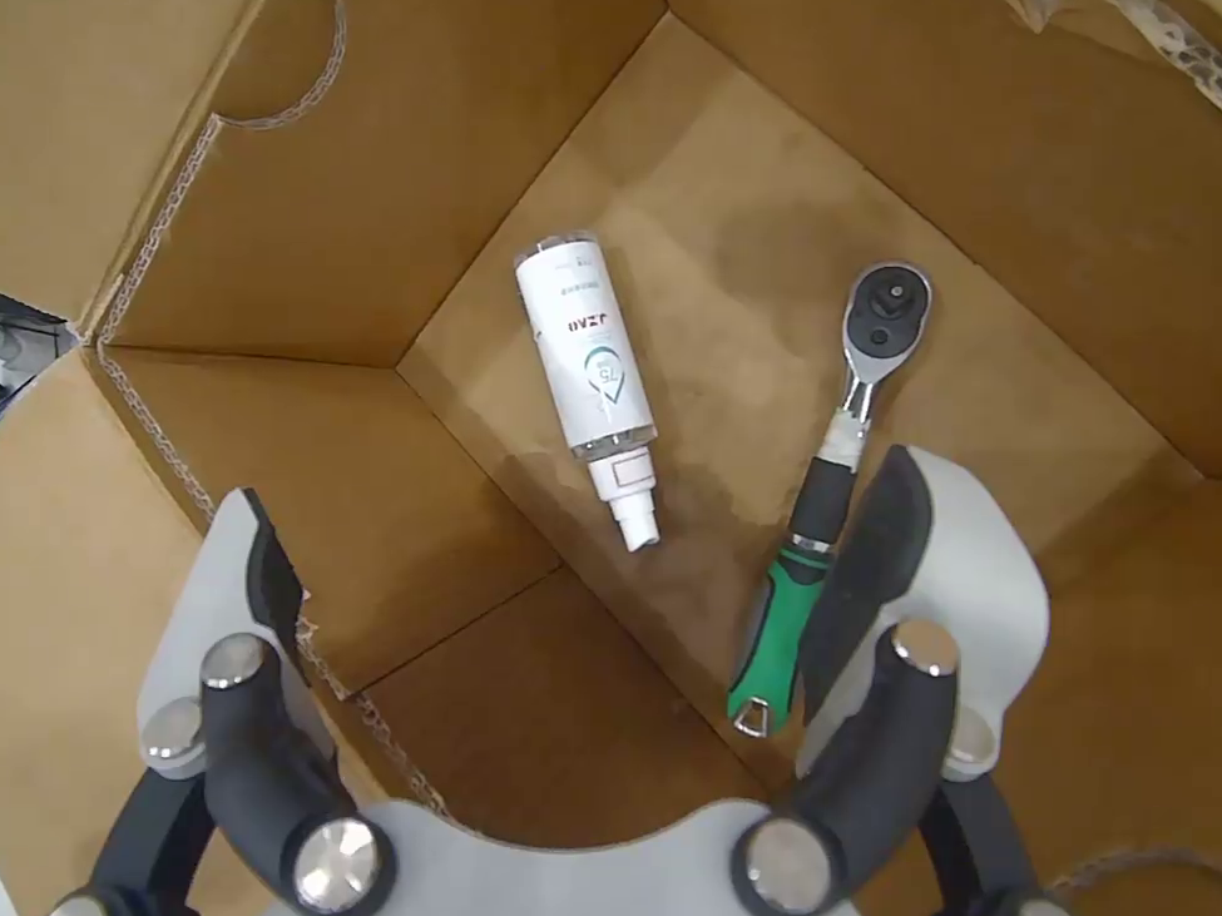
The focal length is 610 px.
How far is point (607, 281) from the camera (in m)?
0.25
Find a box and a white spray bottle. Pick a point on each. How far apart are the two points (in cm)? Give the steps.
Box: at (335, 178), depth ≈ 20.8 cm
White spray bottle: at (593, 376), depth ≈ 24.8 cm
Difference in the image plane ≈ 11.3 cm
Depth difference = 24.8 - 20.8 = 4.0 cm
Total distance = √(difference in the image plane² + depth difference²) = √(11.3² + 4.0²) = 12.0 cm
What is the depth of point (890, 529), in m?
0.09
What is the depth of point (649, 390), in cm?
27.8
